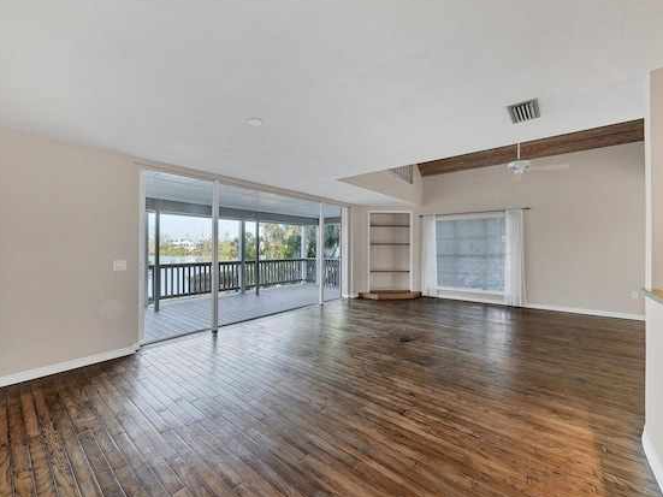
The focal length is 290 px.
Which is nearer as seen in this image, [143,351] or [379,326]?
[143,351]

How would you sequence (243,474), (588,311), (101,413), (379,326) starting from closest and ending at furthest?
(243,474), (101,413), (379,326), (588,311)

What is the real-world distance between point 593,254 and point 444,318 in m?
3.11

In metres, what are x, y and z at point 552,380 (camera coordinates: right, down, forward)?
(2.15, 1.29, 2.93)

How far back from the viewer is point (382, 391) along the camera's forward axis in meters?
2.63

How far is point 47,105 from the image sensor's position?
6.98 ft

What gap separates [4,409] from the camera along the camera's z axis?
2168mm

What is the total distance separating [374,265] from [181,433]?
252 inches

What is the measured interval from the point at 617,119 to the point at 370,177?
334cm

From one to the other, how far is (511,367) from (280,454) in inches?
105

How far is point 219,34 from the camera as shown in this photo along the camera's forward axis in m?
1.47

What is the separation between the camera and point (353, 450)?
1856 millimetres

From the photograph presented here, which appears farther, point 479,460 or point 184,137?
point 184,137

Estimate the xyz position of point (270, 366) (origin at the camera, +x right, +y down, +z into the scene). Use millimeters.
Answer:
(-675, 1272, 3096)

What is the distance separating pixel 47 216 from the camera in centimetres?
279

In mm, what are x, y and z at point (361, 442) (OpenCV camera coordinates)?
(193, 1291, 1942)

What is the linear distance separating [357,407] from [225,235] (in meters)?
5.32

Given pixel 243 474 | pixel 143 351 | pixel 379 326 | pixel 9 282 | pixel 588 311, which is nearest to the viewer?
pixel 243 474

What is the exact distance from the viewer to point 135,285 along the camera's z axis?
3446mm

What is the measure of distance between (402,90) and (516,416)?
2601 mm

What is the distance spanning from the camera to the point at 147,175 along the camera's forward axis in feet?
13.8

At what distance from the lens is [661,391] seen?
5.63 ft
